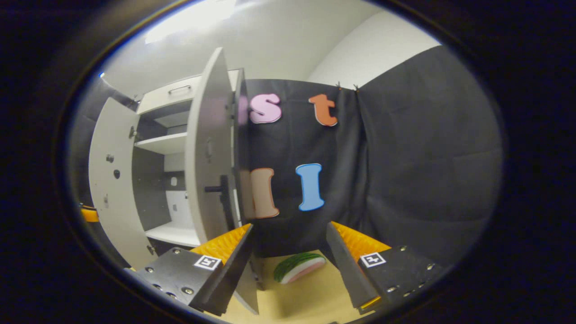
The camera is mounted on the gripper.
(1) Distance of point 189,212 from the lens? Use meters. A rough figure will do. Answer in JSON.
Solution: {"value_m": 0.62}
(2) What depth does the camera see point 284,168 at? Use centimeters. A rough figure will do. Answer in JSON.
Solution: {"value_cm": 82}
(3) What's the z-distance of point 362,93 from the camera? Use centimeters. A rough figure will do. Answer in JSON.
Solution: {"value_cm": 95}
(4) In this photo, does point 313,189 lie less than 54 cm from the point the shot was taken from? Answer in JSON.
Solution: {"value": false}
